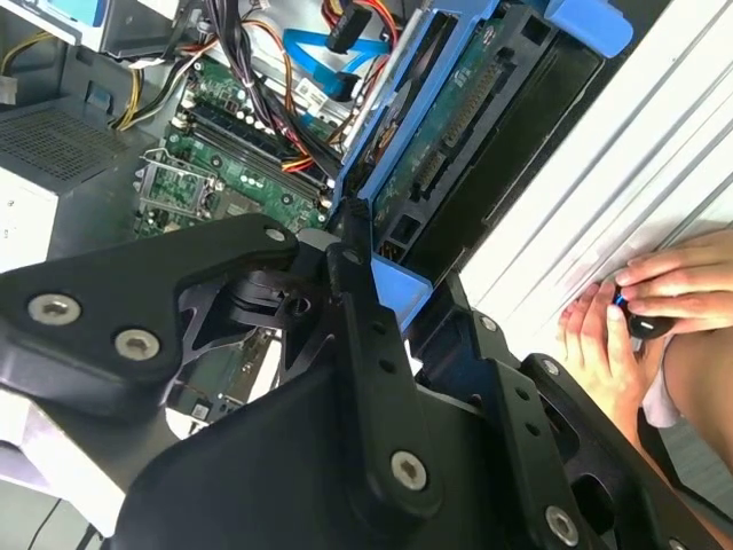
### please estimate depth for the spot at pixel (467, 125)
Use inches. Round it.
5

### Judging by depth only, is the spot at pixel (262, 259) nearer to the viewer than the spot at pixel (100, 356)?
no

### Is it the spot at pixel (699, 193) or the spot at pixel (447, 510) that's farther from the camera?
spot at pixel (699, 193)

